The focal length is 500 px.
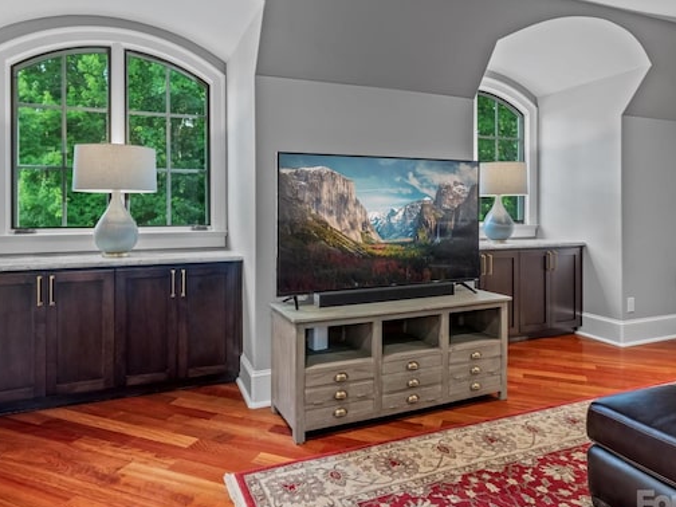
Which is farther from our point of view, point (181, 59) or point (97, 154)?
point (181, 59)

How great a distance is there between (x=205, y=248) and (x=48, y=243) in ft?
3.37

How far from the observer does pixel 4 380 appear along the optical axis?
9.37 feet

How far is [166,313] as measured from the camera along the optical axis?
318cm

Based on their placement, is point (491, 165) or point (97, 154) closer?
point (97, 154)

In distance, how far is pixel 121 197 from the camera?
129 inches

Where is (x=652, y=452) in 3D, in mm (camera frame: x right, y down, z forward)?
(1030, 652, 1617)

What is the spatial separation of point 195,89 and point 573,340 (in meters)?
3.82

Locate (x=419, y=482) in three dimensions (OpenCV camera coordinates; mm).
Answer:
(343, 965, 2102)

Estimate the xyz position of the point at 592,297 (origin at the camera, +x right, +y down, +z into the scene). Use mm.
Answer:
(2332, 399, 4519)

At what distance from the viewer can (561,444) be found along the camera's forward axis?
243 centimetres

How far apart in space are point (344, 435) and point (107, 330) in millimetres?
1575

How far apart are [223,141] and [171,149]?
39 centimetres

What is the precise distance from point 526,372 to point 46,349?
3.13 m

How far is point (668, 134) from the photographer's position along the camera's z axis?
4.42 metres

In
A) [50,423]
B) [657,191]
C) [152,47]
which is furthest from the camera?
[657,191]

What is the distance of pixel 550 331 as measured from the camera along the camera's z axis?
445 cm

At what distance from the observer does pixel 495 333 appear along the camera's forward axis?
3056 mm

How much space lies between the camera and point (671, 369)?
3605 millimetres

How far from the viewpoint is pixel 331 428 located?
8.74 ft

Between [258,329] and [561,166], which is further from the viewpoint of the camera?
[561,166]

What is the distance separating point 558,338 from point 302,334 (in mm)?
2932

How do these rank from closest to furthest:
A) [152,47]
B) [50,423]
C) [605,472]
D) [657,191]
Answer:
[605,472], [50,423], [152,47], [657,191]
